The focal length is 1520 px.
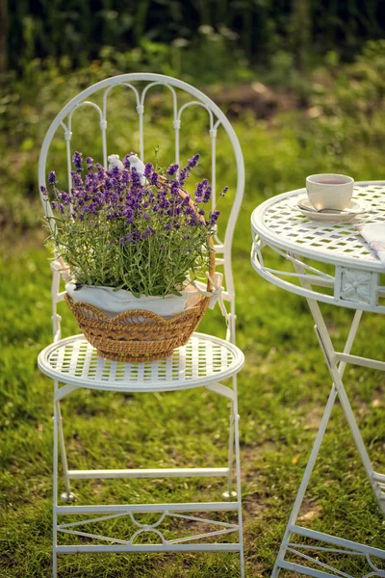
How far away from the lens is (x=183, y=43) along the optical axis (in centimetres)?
1374

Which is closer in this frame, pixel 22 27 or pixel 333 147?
pixel 333 147

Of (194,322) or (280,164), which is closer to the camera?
(194,322)

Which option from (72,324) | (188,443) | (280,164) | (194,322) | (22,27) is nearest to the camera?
(194,322)

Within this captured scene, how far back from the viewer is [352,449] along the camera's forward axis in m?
5.95

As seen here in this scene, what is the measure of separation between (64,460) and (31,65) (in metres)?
5.52

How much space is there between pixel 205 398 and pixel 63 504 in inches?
57.1

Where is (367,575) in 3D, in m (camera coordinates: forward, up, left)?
(4.38, -0.83, -0.50)

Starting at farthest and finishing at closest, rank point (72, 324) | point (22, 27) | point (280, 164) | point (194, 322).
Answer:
1. point (22, 27)
2. point (280, 164)
3. point (72, 324)
4. point (194, 322)

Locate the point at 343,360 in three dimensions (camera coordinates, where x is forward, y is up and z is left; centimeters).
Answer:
(470, -22, -47)

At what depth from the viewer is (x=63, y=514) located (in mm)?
5260

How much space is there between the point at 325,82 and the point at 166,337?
31.6ft

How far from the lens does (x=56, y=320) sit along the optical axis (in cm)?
512

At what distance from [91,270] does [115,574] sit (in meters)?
0.98

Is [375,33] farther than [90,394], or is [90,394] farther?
[375,33]

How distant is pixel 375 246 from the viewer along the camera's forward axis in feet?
12.6

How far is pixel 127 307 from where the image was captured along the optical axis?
4.41m

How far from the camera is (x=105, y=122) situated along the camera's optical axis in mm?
5169

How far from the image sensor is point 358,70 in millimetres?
13176

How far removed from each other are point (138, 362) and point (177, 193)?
550 millimetres

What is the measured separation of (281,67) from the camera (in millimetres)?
13959

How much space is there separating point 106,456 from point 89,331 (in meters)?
1.48

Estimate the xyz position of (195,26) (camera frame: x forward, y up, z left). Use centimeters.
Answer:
(1582, 274, -4)
